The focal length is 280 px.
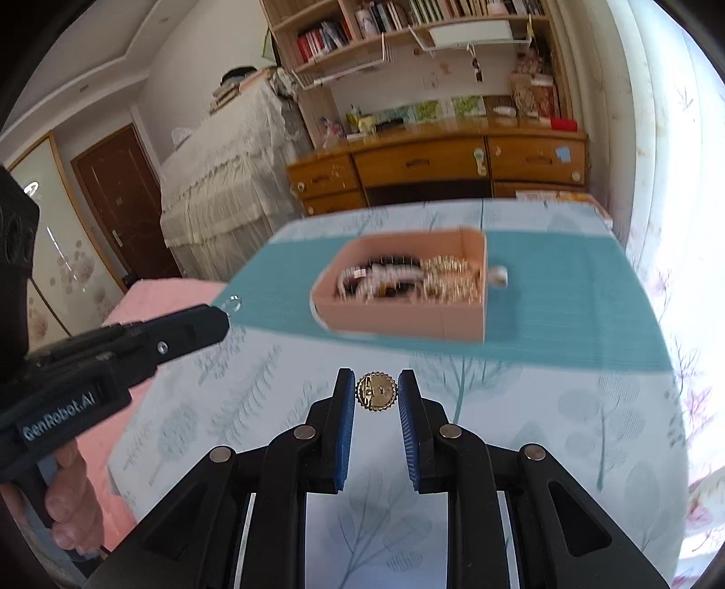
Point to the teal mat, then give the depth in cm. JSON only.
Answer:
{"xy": [567, 317], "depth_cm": 24.0}

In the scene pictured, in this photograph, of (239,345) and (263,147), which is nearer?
(239,345)

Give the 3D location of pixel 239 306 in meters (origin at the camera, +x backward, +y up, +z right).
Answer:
(-0.406, 0.006, -0.212)

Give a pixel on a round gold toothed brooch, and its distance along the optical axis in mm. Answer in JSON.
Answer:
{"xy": [376, 391], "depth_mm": 123}

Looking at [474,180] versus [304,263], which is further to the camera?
[474,180]

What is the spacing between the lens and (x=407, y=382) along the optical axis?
0.110m

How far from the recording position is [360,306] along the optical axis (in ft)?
0.902

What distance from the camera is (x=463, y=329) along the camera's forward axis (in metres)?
0.250

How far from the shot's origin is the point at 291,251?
49.1cm

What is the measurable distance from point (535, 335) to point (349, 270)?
0.240 meters

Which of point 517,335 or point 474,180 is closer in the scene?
point 517,335

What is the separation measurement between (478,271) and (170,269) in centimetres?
352.5

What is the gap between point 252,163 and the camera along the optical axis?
1.206m

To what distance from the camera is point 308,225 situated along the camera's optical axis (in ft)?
1.852

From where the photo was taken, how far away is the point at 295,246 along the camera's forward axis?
50.3cm

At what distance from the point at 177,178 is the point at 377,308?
230.3 centimetres

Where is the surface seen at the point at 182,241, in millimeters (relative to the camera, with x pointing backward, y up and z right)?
(-1850, 567, -1575)

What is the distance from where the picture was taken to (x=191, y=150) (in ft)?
4.686

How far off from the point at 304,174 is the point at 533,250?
3.801 ft
